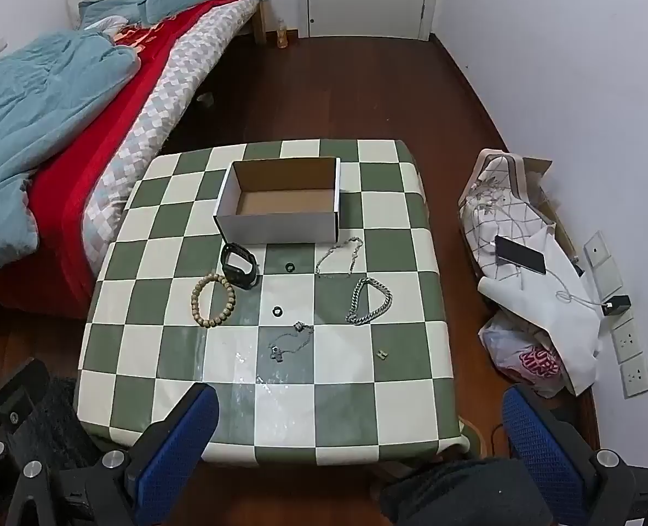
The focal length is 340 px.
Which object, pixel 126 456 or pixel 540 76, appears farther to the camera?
pixel 540 76

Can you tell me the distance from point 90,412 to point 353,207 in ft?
1.79

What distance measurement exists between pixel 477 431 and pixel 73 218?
42.62 inches

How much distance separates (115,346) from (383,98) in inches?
62.67

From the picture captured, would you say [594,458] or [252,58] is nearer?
[594,458]

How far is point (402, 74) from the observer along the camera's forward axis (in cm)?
171.9

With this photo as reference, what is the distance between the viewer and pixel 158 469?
6.5 centimetres

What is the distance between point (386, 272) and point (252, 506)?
2.175 feet

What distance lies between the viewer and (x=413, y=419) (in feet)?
1.24

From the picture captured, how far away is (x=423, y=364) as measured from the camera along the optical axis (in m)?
0.42

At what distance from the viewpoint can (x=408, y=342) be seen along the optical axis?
0.43 meters

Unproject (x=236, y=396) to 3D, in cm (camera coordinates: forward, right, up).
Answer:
(40.6, -11.7, -17.1)

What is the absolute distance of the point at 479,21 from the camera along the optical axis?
125.9 cm

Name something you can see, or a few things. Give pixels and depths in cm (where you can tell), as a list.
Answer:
- thin necklace [341,254]
- pendant chain [289,342]
- open cardboard box [281,202]: 57.6 cm
- beaded bracelet [213,301]
- heavy chain [370,301]
- black watch [240,263]: 51.7 cm

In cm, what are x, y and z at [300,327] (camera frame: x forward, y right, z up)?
(45.0, -3.2, -8.6)

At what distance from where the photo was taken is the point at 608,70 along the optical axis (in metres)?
0.54

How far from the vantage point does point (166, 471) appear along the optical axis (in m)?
0.07

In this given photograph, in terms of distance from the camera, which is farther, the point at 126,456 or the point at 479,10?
the point at 479,10
